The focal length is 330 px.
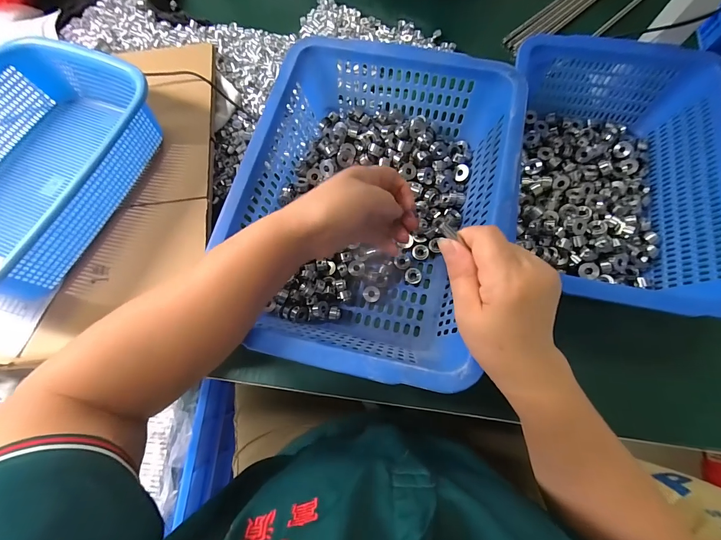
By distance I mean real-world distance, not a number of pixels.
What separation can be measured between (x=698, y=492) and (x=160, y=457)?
1.191m

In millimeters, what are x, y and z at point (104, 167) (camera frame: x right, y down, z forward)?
(-259, -104, 332)

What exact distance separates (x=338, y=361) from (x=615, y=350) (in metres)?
0.325

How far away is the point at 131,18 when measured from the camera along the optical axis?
51.8 cm

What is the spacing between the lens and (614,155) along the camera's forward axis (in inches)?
16.39

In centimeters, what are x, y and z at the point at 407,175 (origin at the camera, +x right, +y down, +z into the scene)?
(5.7, -11.4, 39.4)

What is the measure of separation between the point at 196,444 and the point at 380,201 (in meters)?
0.681

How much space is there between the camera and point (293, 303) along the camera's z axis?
1.278 ft

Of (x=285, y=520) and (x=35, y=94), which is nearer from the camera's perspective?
(x=285, y=520)

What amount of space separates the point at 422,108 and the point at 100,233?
406mm

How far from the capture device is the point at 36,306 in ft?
1.116

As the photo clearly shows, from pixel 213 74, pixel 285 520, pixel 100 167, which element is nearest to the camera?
pixel 285 520

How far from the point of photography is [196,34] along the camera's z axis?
50.5 cm

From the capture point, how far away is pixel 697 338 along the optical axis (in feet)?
1.131

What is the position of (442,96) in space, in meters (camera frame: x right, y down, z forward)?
(0.099, -0.211, 0.398)

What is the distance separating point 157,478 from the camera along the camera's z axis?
65.9 cm

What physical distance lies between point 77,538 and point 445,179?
41.0cm

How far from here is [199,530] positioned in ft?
0.661

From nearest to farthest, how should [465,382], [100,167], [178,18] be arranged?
[465,382] → [100,167] → [178,18]

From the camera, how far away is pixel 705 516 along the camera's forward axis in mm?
697

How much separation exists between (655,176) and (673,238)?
0.299 ft

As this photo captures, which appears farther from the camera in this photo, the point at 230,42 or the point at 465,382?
the point at 230,42

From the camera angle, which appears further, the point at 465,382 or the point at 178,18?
the point at 178,18
